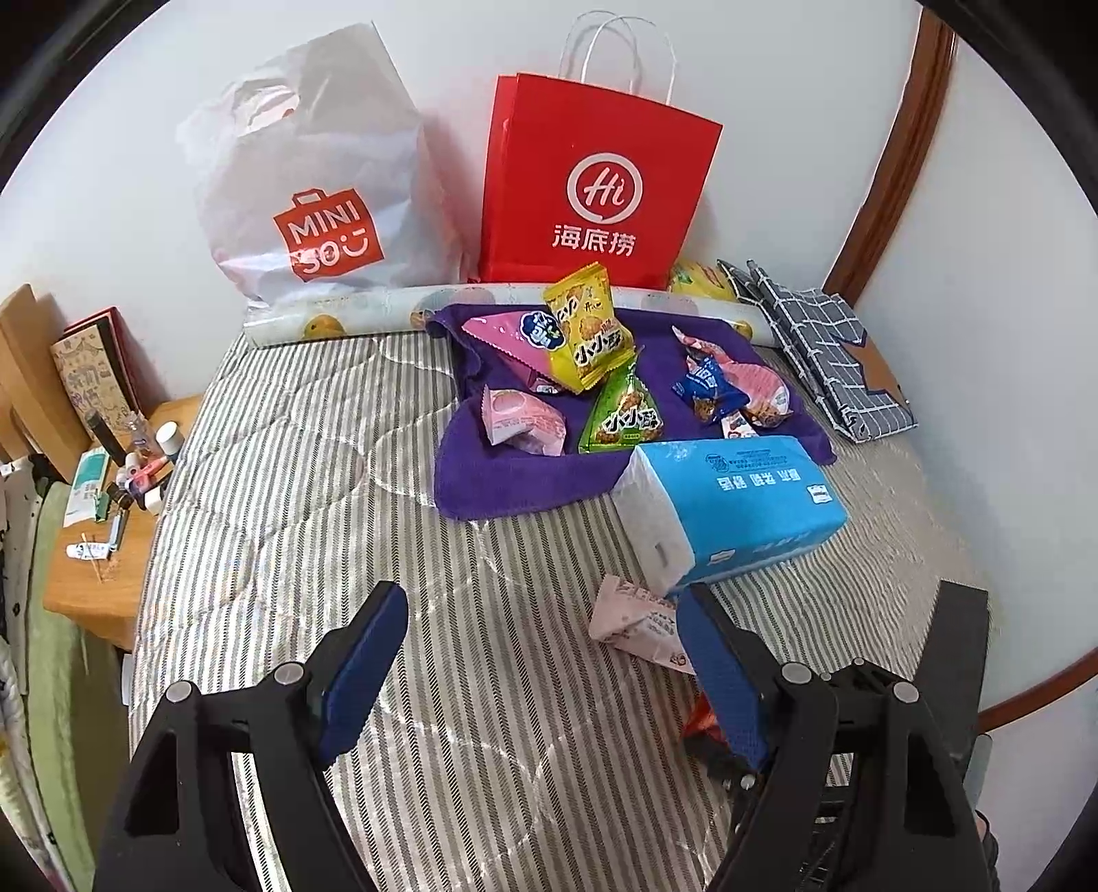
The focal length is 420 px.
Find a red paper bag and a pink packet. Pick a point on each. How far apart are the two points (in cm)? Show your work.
Red paper bag: pixel (592, 175), depth ≈ 35.4 cm
Pink packet: pixel (512, 416), depth ≈ 29.0 cm
Gap across the image ≈ 28.0 cm
Depth gap = 35.4 - 29.0 = 6.4 cm
Distance = sqrt(gap across the image^2 + depth gap^2) = sqrt(28.0^2 + 6.4^2) = 28.7 cm
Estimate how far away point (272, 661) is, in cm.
18.4
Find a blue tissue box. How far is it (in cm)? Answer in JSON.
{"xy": [703, 509], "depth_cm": 22.6}
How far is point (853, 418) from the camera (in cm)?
39.9
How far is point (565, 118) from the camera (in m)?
0.298
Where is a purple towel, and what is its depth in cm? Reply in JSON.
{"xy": [482, 481], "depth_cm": 25.4}
